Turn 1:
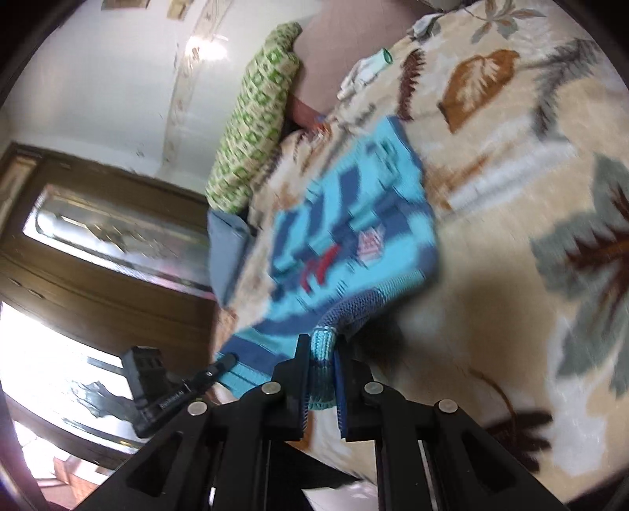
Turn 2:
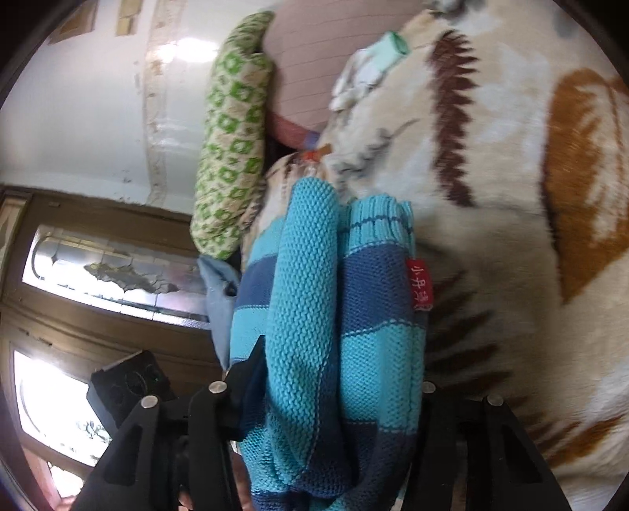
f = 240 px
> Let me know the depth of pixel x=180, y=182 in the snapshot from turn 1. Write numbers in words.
one thousand two hundred sixteen millimetres
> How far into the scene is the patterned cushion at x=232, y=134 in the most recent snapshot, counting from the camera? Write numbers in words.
three hundred eighty-six millimetres
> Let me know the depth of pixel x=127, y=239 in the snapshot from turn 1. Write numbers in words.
nine hundred ninety-five millimetres
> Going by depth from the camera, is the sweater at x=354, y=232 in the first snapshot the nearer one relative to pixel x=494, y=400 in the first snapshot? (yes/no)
no
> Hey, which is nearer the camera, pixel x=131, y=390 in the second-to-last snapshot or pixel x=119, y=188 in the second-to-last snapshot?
pixel x=131, y=390 in the second-to-last snapshot
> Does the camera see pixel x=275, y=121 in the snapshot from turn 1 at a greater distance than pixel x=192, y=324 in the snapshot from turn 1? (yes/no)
no
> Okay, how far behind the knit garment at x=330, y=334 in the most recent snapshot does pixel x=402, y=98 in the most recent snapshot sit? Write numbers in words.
one hundred eight millimetres
